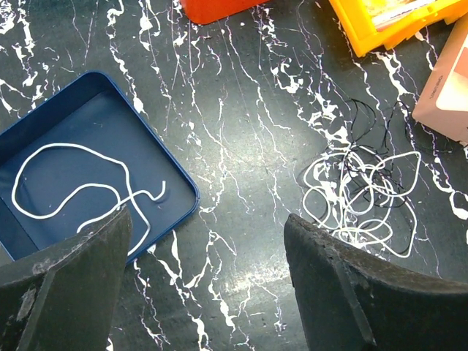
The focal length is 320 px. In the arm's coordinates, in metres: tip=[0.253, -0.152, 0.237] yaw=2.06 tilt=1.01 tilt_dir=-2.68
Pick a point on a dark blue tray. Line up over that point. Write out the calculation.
Dark blue tray: at (87, 116)
Going straight down, the gripper lands at: (199, 218)
Gap right in the picture ≈ -0.135 m
Gap up in the picture ≈ 0.119 m
Picture right, in the arm's axes = (cos(yaw), sin(yaw)) = (cos(2.06), sin(2.06)) = (-0.470, 0.883)
Picture up, in the arm's axes = (-sin(yaw), cos(yaw)) = (-0.883, -0.470)
Move = gap right · picture right + gap up · picture up = -0.135 · (-0.470, 0.883) + 0.119 · (-0.883, -0.470) = (-0.042, -0.175) m
Goal = tip + move = (0.253, -0.152) + (-0.042, -0.175) = (0.211, -0.327) m
Length of the move = √((-0.042)² + (-0.175)²) = 0.180 m
Lined up before moving (within 0.02 m)? 0.180 ≥ 0.02, so no
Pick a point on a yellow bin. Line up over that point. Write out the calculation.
Yellow bin: at (404, 33)
Going straight down, the gripper lands at: (199, 218)
Gap right in the picture ≈ 0.228 m
Gap up in the picture ≈ 0.208 m
Picture right, in the arm's axes = (cos(yaw), sin(yaw)) = (cos(2.06), sin(2.06)) = (-0.470, 0.883)
Picture up, in the arm's axes = (-sin(yaw), cos(yaw)) = (-0.883, -0.470)
Move = gap right · picture right + gap up · picture up = 0.228 · (-0.470, 0.883) + 0.208 · (-0.883, -0.470) = (-0.291, 0.104) m
Goal = tip + move = (0.253, -0.152) + (-0.291, 0.104) = (-0.038, -0.048) m
Length of the move = √((-0.291)² + 0.104²) = 0.309 m
Lined up before moving (within 0.02 m)? 0.309 ≥ 0.02, so no
